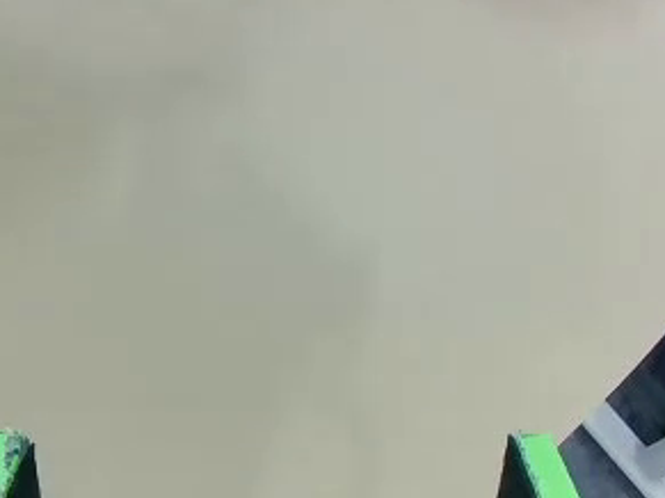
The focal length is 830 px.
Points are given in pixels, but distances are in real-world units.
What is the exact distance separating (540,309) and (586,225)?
0.060 metres

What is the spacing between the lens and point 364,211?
0.412 metres

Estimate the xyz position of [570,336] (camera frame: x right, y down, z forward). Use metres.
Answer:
(0.118, 0.043, 0.399)

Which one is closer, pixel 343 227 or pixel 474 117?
pixel 343 227

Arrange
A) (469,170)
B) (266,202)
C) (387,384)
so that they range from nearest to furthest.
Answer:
(387,384) < (266,202) < (469,170)

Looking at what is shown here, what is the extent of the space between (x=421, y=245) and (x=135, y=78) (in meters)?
0.174

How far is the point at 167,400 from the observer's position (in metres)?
0.354

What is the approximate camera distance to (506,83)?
46.4cm

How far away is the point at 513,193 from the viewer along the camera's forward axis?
1.414ft

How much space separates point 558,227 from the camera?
16.78 inches

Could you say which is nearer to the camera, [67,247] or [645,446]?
[67,247]

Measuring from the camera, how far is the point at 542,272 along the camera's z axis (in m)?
0.413

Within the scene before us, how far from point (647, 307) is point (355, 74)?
20.1 cm

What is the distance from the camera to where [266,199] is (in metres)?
0.406

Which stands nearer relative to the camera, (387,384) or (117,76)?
(387,384)

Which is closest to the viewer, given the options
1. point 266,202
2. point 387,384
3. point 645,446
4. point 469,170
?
point 387,384

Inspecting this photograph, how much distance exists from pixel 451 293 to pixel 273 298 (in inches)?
3.41

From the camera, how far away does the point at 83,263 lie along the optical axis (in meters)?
0.376

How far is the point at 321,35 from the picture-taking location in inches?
18.06

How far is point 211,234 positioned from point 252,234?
0.020 m

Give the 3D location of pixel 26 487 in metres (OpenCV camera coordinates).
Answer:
(-0.047, 0.037, 0.119)

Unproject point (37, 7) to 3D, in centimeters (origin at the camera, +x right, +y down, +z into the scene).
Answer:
(-16.7, -13.9, 44.0)

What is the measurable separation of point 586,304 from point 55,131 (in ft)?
0.935
